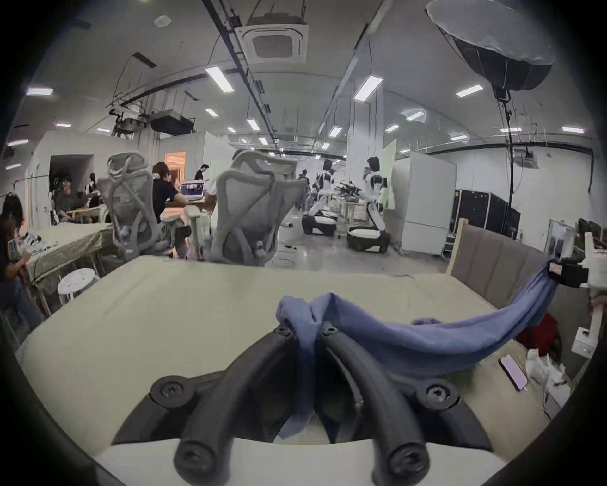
What distance is the point at [424, 247] from the camera at, in meters? Digits only.
2.73
For the point at [296, 155] and the point at [312, 274], whose distance to the camera is larger?
point at [296, 155]
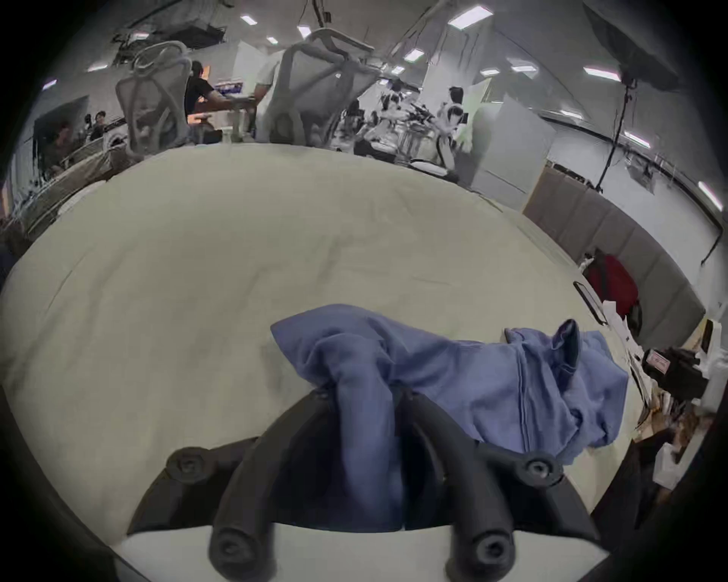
What distance is the point at [325, 284] from the camera at, in meters? Digits only.
0.19
For the point at [201, 221] and the point at [207, 183], whose distance to the camera is larger?
point at [207, 183]
